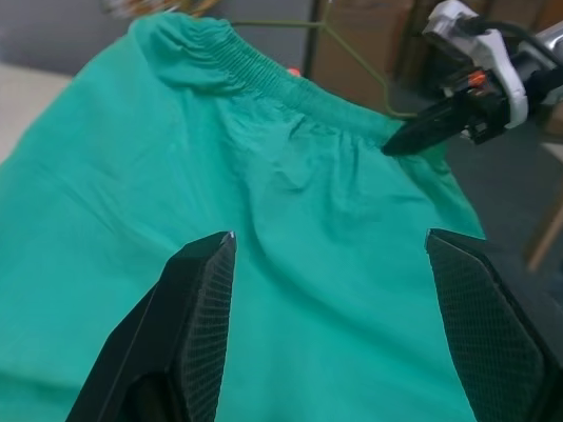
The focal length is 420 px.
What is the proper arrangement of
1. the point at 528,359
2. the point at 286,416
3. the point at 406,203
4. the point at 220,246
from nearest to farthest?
the point at 528,359, the point at 220,246, the point at 286,416, the point at 406,203

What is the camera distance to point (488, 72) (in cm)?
31.1

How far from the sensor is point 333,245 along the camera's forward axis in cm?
28.7

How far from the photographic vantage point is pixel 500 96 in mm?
307

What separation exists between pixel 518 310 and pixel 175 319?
55 millimetres

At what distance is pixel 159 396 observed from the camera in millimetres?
63

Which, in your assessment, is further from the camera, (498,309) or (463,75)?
(463,75)

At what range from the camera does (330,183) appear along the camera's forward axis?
1.015 ft

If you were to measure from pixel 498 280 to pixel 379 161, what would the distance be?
0.877 ft

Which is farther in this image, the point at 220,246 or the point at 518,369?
the point at 220,246

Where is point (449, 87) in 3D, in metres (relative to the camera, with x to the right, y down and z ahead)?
(0.136, -0.100, 0.328)

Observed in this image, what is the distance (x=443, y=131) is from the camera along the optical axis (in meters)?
0.326

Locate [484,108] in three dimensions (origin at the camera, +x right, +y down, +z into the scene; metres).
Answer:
(0.157, -0.079, 0.312)

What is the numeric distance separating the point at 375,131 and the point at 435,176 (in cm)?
6.2

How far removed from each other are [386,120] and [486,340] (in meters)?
0.285

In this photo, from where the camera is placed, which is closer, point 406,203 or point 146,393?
point 146,393

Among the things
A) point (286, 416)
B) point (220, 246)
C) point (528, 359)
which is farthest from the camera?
point (286, 416)

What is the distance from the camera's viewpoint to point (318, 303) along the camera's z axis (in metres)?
0.265

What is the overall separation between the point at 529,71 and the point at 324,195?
189mm

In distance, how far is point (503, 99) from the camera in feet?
1.005

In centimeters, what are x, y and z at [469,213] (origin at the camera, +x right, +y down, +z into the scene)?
(15.3, 0.2, 33.0)

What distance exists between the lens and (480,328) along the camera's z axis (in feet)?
0.250
